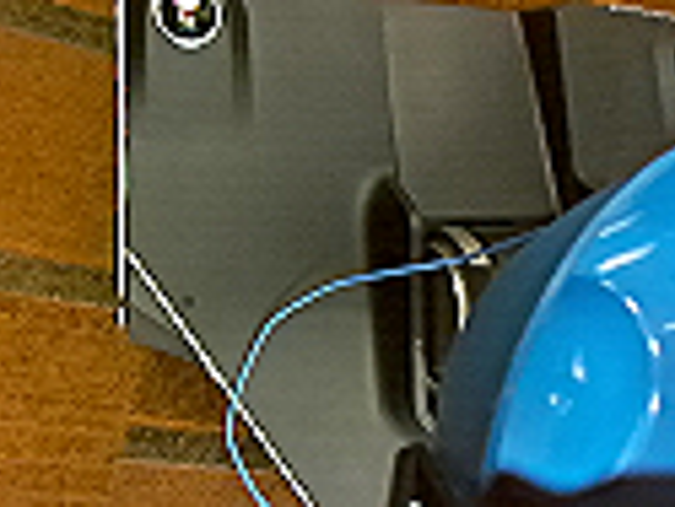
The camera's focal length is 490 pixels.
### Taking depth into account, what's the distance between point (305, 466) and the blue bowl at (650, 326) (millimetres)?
265 mm

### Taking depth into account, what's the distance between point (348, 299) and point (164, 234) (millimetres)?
176 mm

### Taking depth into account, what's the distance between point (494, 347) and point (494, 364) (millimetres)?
6 mm

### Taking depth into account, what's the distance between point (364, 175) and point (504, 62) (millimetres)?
236 mm

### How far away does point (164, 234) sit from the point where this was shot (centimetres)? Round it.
44 cm

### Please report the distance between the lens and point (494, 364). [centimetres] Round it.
16 cm

